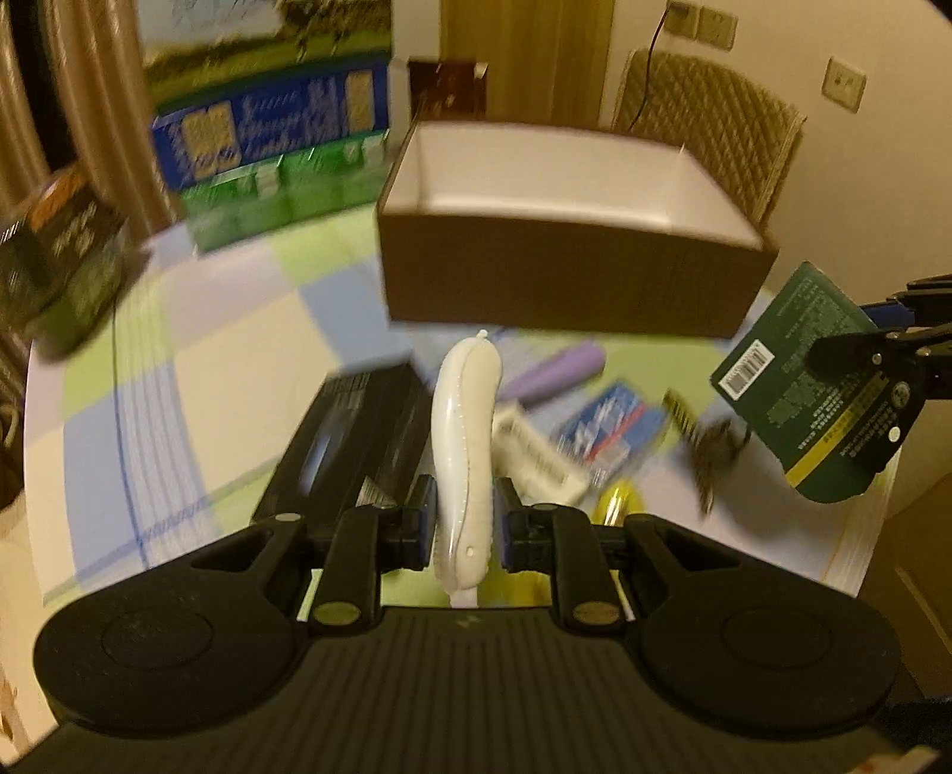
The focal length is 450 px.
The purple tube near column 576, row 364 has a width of 2.8 cm.
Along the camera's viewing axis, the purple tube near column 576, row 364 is 33.7 cm out.
